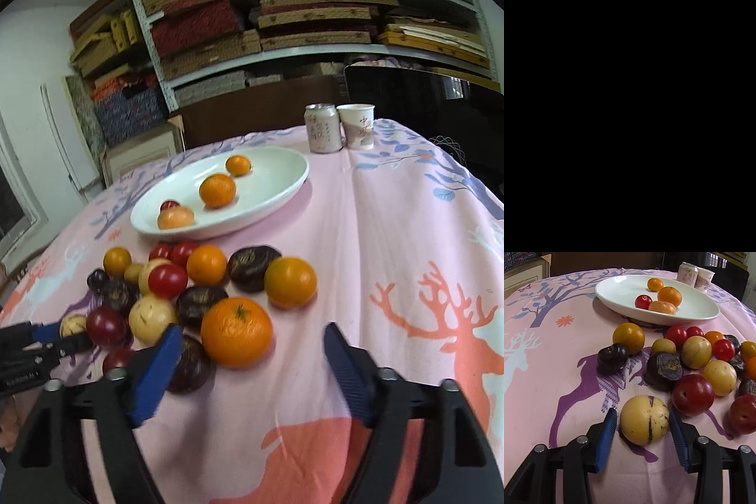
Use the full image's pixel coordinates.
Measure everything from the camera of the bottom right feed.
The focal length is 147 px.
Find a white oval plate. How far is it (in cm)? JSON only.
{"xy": [621, 288], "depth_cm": 30.0}
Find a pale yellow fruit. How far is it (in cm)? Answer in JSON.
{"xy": [644, 420], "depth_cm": 10.0}
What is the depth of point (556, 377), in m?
0.143
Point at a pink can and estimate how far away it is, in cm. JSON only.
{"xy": [687, 271], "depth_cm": 36.5}
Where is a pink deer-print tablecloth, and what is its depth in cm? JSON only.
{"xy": [525, 338], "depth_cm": 17.6}
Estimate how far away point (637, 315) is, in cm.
19.3
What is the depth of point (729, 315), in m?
0.318
